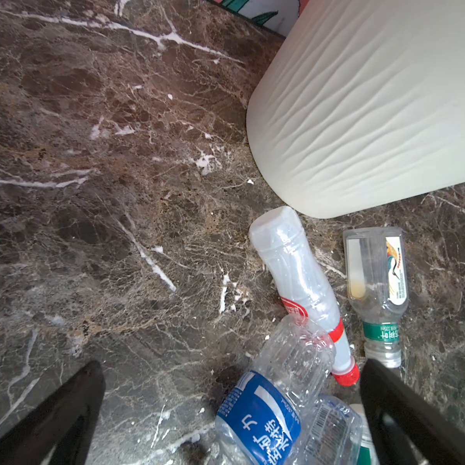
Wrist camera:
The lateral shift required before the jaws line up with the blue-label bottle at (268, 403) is 3 cm right.
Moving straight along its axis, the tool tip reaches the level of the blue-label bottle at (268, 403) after 7 cm.
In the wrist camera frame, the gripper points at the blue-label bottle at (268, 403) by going down.
